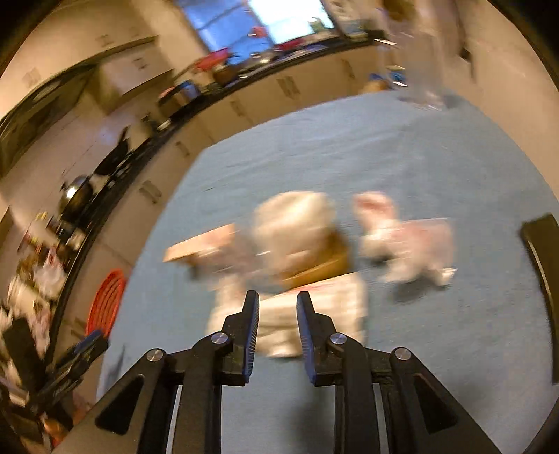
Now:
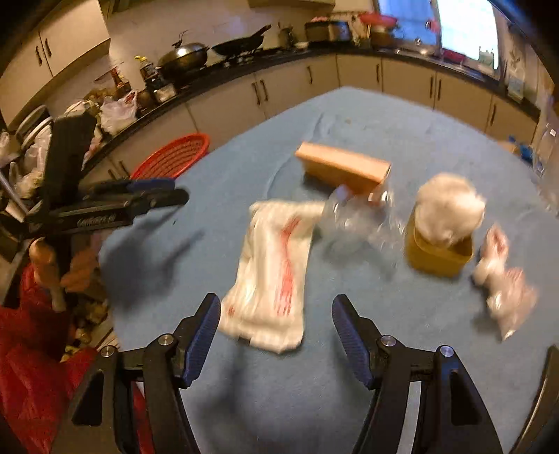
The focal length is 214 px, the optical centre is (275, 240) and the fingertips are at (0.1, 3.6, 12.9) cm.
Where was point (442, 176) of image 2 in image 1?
[268, 202]
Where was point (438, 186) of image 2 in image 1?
[266, 217]
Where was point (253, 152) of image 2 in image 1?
[153, 268]
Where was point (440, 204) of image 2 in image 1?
[270, 237]
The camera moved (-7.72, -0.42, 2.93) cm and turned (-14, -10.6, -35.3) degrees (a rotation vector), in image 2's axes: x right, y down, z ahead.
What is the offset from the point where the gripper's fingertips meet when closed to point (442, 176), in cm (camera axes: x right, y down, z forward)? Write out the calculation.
Same point in image 1: (268, 202)
Lens distortion: too large to triangulate
Estimated depth ≈ 11.6 cm
Right of the camera ≈ 12.3 cm
Down from the camera ≈ -4.7 cm
From the fingertips = (right, down, depth) − fingertips = (12.3, -4.7, 11.6) − (0.1, 3.6, 12.9) = (12.2, -8.3, -1.3) cm
Between the fingers? no
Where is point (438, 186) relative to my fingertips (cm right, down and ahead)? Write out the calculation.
Same point in image 1: (266, 217)
Lens distortion: too large to triangulate
Estimated depth ≈ 11.5 cm
Right of the camera ≈ 11.6 cm
Down from the camera ≈ -3.9 cm
From the fingertips = (right, down, depth) − fingertips = (11.6, -3.9, 11.5) − (0.1, 3.6, 12.9) = (11.5, -7.5, -1.4) cm
Between the fingers? no
